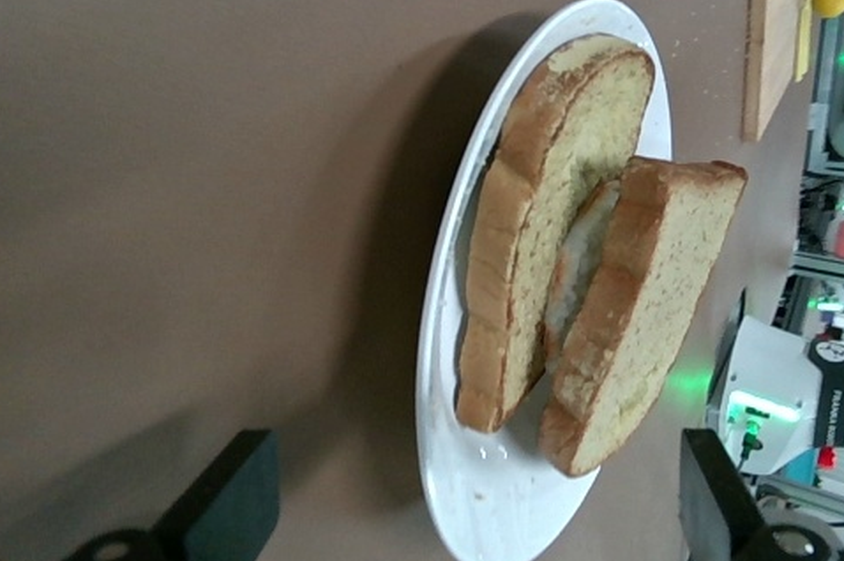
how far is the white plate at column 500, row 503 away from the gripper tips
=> About 117 mm straight-line.
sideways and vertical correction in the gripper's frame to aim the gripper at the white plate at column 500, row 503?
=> Shift 2 mm right and 70 mm down.
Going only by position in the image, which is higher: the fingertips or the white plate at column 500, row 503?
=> In the image, the fingertips appear higher than the white plate at column 500, row 503.
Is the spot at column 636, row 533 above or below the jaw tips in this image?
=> In the image, the spot at column 636, row 533 is below the jaw tips.
